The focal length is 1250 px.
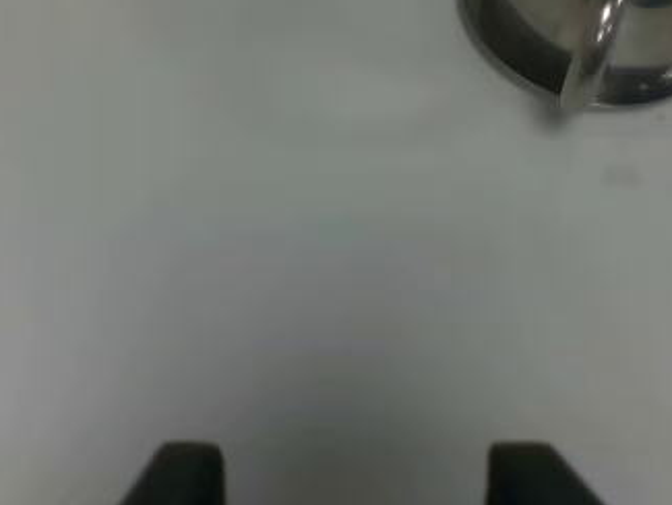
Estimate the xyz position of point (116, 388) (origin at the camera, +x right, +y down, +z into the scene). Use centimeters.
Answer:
(-6.2, 3.8, 35.7)

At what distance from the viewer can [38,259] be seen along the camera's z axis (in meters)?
0.373

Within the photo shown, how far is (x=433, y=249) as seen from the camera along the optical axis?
0.382m

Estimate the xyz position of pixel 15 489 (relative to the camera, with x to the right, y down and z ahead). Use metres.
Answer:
(-0.086, 0.063, 0.342)

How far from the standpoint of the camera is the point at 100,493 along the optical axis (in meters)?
0.343

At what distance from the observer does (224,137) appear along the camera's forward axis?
1.300 feet

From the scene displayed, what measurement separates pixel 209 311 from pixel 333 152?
0.067 meters

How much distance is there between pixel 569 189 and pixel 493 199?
0.025m

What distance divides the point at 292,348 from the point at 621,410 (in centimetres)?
9.5

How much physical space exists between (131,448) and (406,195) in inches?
4.46

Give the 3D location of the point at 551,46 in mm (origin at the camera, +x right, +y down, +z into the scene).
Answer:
(69, -66, 402)

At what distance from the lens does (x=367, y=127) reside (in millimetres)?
401

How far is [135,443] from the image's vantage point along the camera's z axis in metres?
0.349

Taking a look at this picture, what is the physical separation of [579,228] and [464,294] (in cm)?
4.3

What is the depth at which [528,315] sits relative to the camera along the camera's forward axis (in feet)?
1.226

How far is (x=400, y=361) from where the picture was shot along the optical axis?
0.365m

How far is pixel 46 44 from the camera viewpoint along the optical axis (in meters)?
0.410

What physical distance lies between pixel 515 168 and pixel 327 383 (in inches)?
3.71
